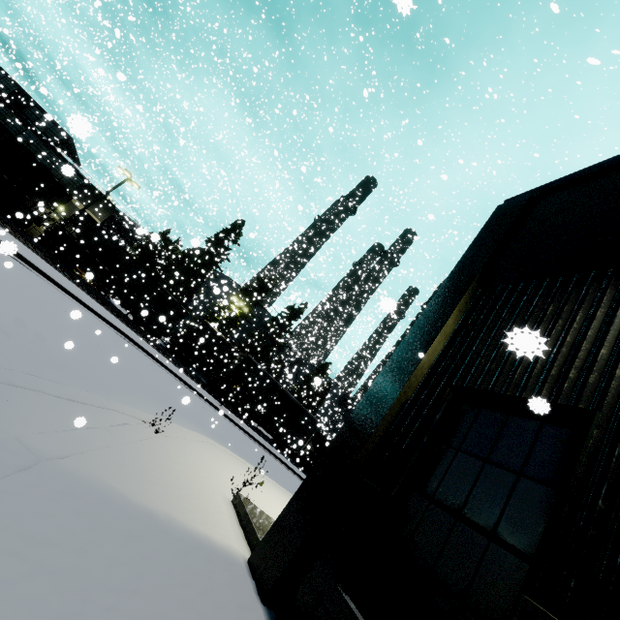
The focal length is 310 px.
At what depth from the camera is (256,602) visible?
3277 millimetres

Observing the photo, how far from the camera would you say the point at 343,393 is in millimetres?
53250

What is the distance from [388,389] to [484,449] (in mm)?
1469

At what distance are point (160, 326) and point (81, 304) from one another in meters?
15.0

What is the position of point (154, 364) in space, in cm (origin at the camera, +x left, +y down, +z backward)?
(902, 318, -1798)

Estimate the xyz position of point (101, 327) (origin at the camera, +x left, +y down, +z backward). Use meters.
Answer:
(9.72, 0.83, -14.43)

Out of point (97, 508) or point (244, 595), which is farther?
point (244, 595)

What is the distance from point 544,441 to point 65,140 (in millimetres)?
47255

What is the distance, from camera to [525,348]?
1.44 m

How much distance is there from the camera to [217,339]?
108 feet

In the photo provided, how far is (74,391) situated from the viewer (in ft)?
14.1

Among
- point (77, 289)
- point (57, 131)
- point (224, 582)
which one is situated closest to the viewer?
point (224, 582)

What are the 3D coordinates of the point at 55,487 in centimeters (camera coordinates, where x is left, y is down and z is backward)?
(202, 141, -246)

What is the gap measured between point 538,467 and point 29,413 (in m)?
4.89

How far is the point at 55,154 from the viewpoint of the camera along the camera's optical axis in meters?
31.3

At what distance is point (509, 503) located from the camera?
2.74 metres

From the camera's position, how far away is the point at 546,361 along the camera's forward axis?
3.32 m

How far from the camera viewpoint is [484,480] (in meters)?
3.02

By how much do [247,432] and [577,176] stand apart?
23234mm

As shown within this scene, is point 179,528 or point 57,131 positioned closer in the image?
point 179,528

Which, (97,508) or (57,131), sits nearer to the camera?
(97,508)

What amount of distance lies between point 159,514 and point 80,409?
1.85m

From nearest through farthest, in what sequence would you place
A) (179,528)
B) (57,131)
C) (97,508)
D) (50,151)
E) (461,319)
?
1. (97,508)
2. (179,528)
3. (461,319)
4. (50,151)
5. (57,131)
